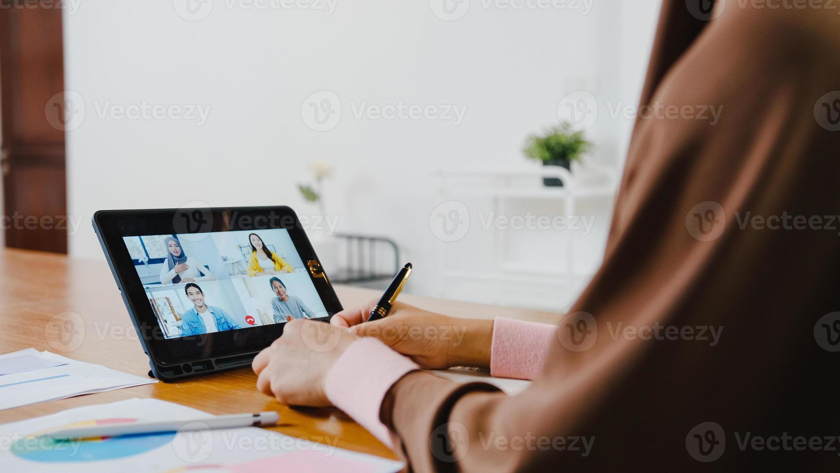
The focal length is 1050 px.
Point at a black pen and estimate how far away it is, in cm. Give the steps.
Location: (390, 294)
Edges: (370, 321), (411, 264)
Apparent size = √((411 − 370)² + (321 − 264)²) = 70 px
Physical size ≈ 7.1 cm
Depth = focal length × physical size ÷ apparent size = 1050 × 7.1 ÷ 70 = 106.5 cm
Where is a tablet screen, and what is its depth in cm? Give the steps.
Location: (223, 281)
Edges: (138, 274), (316, 289)
Apparent size = √((316 − 138)² + (289 − 274)²) = 179 px
Physical size ≈ 17.3 cm
Depth = focal length × physical size ÷ apparent size = 1050 × 17.3 ÷ 179 = 101.5 cm
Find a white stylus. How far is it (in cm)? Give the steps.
Location: (166, 426)
Edges: (40, 436), (279, 417)
Apparent size = √((279 − 40)² + (436 − 417)²) = 240 px
Physical size ≈ 18.9 cm
Depth = focal length × physical size ÷ apparent size = 1050 × 18.9 ÷ 240 = 82.7 cm
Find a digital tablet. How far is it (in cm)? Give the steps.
Location: (212, 282)
Edges: (114, 274), (333, 292)
Apparent size = √((333 − 114)² + (292 − 274)²) = 220 px
Physical size ≈ 21.2 cm
Depth = focal length × physical size ÷ apparent size = 1050 × 21.2 ÷ 220 = 101.2 cm
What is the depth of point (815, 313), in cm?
70.1
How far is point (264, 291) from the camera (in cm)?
103.6
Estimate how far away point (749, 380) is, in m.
0.706
